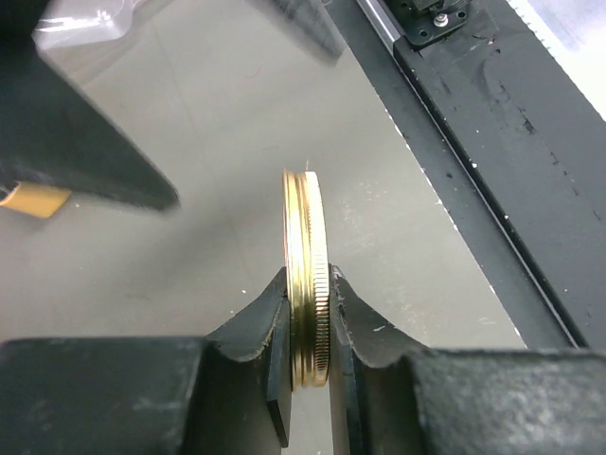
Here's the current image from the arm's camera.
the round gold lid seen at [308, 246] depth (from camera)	11 centimeters
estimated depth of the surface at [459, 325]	30 centimeters
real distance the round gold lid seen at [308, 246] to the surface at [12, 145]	10 centimeters
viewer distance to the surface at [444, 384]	3 centimeters
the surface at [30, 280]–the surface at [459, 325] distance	41 centimeters
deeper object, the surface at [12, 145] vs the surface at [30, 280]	The surface at [30, 280]
